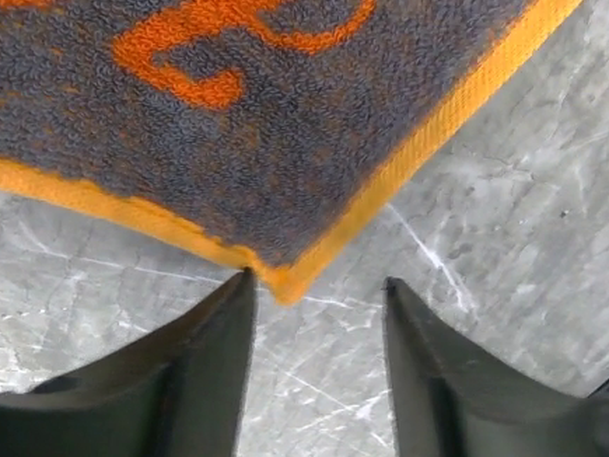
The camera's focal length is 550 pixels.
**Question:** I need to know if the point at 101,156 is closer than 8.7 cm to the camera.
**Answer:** no

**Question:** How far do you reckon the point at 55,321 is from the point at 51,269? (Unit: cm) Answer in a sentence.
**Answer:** The straight-line distance between the point at 55,321 and the point at 51,269 is 1.9 cm.

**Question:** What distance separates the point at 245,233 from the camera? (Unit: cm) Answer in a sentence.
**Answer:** In this image, the depth of the point at 245,233 is roughly 14.5 cm.

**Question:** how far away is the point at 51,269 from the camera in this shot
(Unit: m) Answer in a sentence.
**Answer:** The point at 51,269 lies at roughly 0.146 m from the camera.

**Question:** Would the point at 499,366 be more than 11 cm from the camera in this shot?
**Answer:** no

